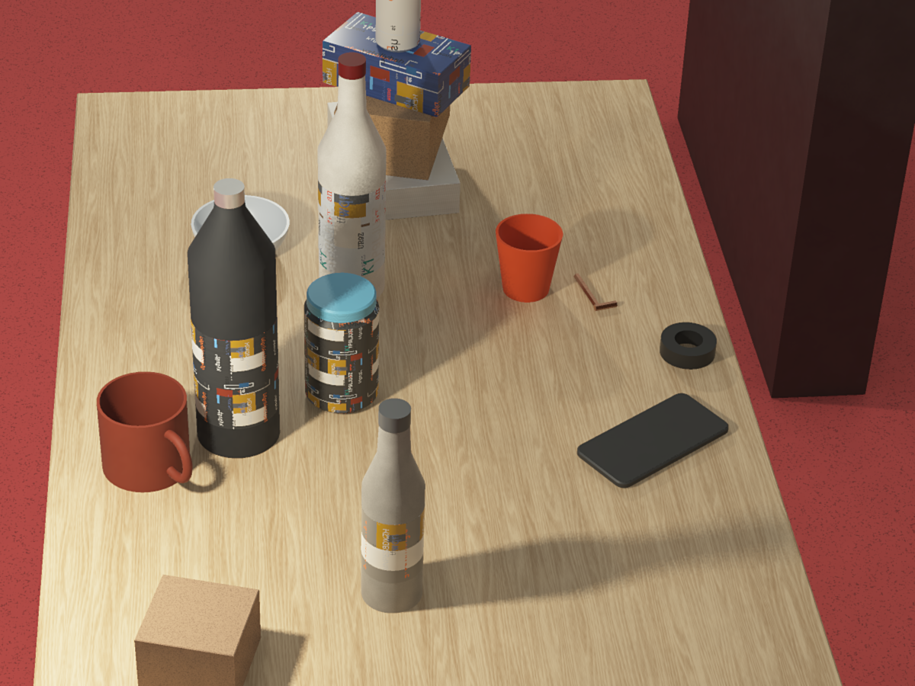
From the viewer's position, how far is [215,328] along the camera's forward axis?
220.6cm

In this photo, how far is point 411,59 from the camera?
260.4 centimetres

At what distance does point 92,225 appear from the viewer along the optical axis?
103.86 inches

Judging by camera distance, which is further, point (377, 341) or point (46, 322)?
point (46, 322)

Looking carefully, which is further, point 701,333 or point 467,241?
point 467,241

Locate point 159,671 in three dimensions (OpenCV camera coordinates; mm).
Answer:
(-273, 301, 2021)

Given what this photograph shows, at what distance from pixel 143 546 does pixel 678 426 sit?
58.3cm

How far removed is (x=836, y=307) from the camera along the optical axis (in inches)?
139.25

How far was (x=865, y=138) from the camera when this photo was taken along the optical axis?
3.343 metres

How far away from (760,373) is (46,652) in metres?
1.867

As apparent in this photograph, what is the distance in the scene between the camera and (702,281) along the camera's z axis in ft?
8.477

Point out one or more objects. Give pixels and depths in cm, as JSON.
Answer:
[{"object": "box", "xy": [403, 72], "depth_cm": 260.1}, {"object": "cup", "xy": [528, 255], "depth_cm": 248.7}]

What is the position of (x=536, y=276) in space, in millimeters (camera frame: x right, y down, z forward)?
(90, -76, 2512)

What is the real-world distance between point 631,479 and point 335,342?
34.0 centimetres

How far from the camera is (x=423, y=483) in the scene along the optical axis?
206.6cm

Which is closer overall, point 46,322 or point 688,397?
point 688,397

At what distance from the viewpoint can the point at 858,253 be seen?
3.475 meters

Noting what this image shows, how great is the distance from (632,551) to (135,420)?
21.20 inches
